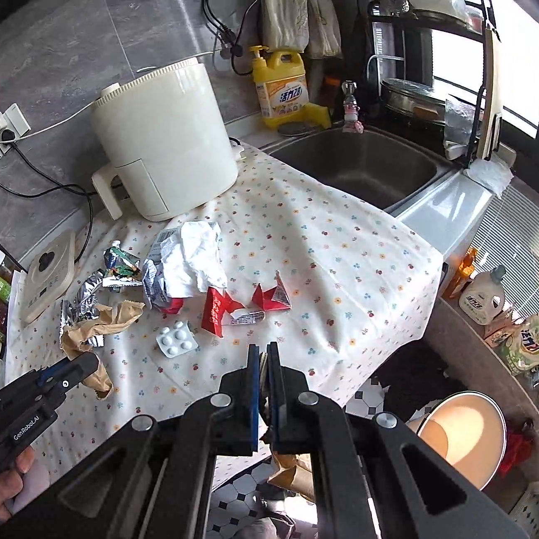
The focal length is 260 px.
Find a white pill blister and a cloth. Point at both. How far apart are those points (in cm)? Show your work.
White pill blister: pixel (175, 341), depth: about 26.4 cm
Cloth: pixel (359, 277), depth: about 27.6 cm
Offset across the image: about 21.8 cm
Depth offset = 27.6 - 26.4 = 1.2 cm
Total distance = sqrt(offset across the image^2 + depth offset^2) = sqrt(21.8^2 + 1.2^2) = 21.8 cm
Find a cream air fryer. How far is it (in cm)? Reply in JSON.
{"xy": [159, 128], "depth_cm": 29.7}
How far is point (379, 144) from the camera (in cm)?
51.3
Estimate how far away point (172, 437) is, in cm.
6.7
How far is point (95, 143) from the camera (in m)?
0.427
